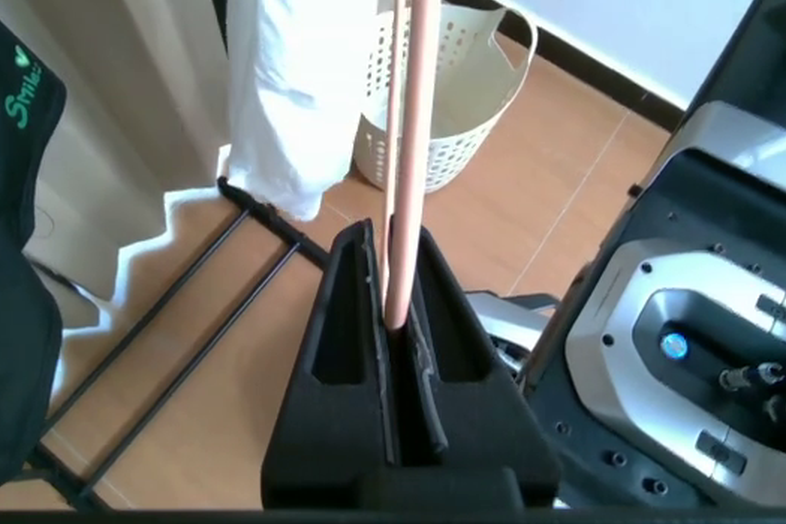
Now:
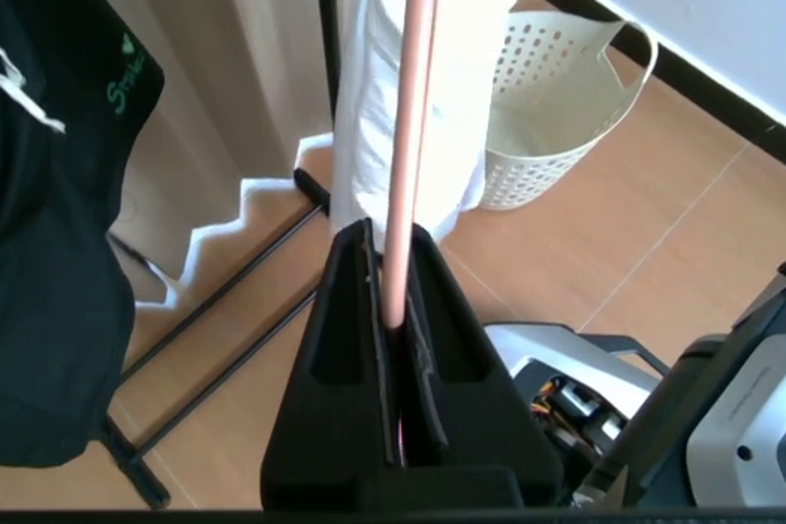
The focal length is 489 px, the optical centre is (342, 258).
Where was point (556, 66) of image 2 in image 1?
[453, 55]
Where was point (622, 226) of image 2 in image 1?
[531, 197]
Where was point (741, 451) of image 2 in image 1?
[606, 339]
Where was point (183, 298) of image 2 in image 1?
[117, 319]
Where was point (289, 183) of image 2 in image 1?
[214, 192]
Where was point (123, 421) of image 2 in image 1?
[67, 454]
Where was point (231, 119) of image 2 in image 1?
[144, 130]
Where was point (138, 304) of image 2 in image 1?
[67, 331]
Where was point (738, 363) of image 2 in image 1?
[601, 270]
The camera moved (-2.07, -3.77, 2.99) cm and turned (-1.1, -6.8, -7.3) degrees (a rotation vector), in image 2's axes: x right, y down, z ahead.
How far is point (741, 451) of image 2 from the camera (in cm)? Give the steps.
Match in image 1: (606, 339)
Lens distortion: small
With the camera's turn undone = (606, 339) rotated by (1.1, 6.8, 7.3) degrees = (672, 374)
Disparity in y = 374 − 451 = -77 px
Pixels from centre = 374 − 258 = 116 px
Depth = (focal length × move down − pixels from centre × move ahead) / disparity = (489 × (-3.77) − 116 × 2.99) / (-77) = (-1843.53 − 346.84) / (-77) = -2190.37 / (-77) = 28.4 cm
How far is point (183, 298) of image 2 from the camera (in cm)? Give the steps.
Match in image 1: (117, 319)
Lens distortion: small
With the camera's turn undone = (117, 319) rotated by (1.1, 6.8, 7.3) degrees = (179, 283)
Disparity in y = 283 − 298 = -15 px
Pixels from centre = 283 − 258 = 25 px
Depth = (focal length × move down − pixels from centre × move ahead) / disparity = (489 × (-3.77) − 25 × 2.99) / (-15) = (-1843.53 − 74.75) / (-15) = -1918.28 / (-15) = 127.9 cm
